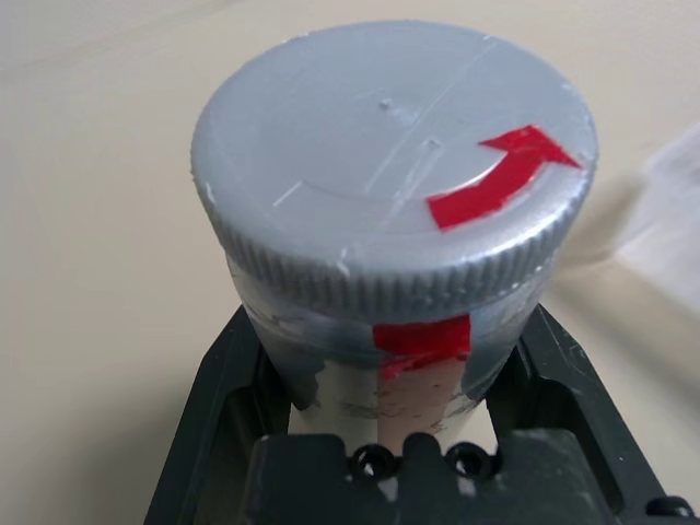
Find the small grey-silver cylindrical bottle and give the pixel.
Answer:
[394,273]

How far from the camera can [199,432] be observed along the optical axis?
0.074 metres

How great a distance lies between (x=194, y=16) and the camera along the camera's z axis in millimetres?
342

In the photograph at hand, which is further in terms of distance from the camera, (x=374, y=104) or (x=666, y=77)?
(x=666, y=77)

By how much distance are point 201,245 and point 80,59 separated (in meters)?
0.207

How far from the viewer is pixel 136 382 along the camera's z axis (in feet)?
0.519

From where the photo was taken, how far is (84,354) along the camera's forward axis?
16.4 centimetres

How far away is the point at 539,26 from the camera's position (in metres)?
0.347

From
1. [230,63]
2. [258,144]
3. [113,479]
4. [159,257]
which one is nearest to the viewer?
[258,144]

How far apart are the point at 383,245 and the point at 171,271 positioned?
6.32 inches

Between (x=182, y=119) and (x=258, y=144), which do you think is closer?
(x=258, y=144)

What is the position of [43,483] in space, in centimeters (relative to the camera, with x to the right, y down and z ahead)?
(-9.9, 7.0, 13.7)

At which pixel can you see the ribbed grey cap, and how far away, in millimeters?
(383, 152), 59 millimeters

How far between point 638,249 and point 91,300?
0.246 m

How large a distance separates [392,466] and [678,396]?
0.154 meters

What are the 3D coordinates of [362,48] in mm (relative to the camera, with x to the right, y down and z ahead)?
(2, -36, 71)

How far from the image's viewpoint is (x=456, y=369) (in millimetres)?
70

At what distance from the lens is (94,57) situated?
0.301 m

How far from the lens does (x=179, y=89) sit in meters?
0.278
